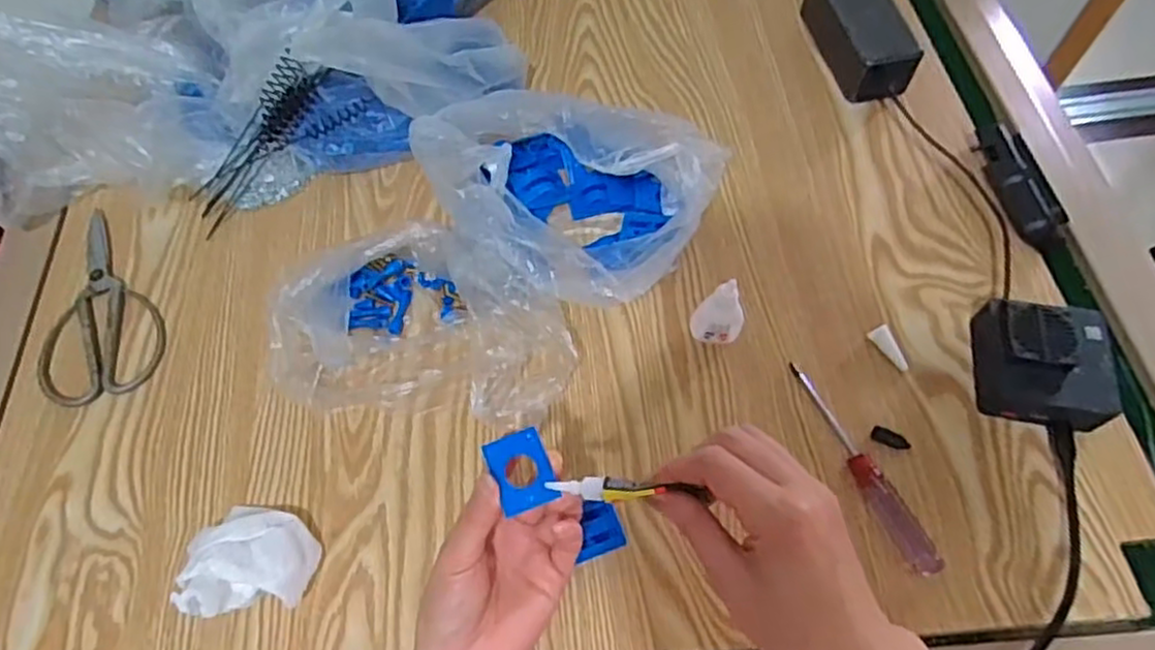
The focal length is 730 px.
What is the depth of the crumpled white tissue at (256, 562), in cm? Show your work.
Edges: (185, 562), (320, 562)
Actual size across the view ~ 8.5 cm
Apparent size = 320 - 185 = 135 px
Depth = focal length * actual size / apparent size = 730 * 8.5 / 135 = 46.0 cm
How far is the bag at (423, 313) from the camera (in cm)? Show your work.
Edges: (270, 313), (576, 348)
Actual size across the view ~ 22.1 cm
Apparent size = sqrt((576 - 270)**2 + (348 - 313)**2) = 308 px
Depth = focal length * actual size / apparent size = 730 * 22.1 / 308 = 52.4 cm
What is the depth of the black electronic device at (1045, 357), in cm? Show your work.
Edges: (972, 364), (1115, 364)
Actual size across the view ~ 9.5 cm
Apparent size = 1115 - 972 = 143 px
Depth = focal length * actual size / apparent size = 730 * 9.5 / 143 = 48.5 cm
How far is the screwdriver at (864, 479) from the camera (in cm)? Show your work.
Edges: (788, 365), (939, 572)
Actual size across the view ~ 17.0 cm
Apparent size = sqrt((939 - 788)**2 + (572 - 365)**2) = 256 px
Depth = focal length * actual size / apparent size = 730 * 17.0 / 256 = 48.5 cm
